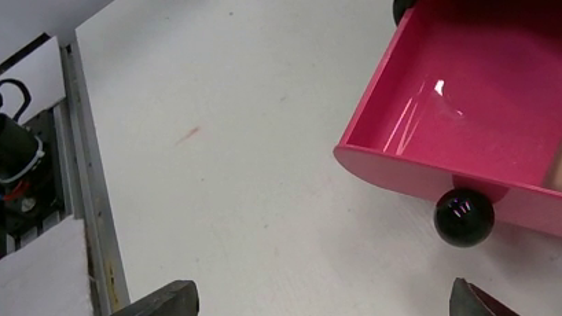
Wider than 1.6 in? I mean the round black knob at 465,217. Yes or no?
no

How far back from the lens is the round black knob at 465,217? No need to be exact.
26 cm

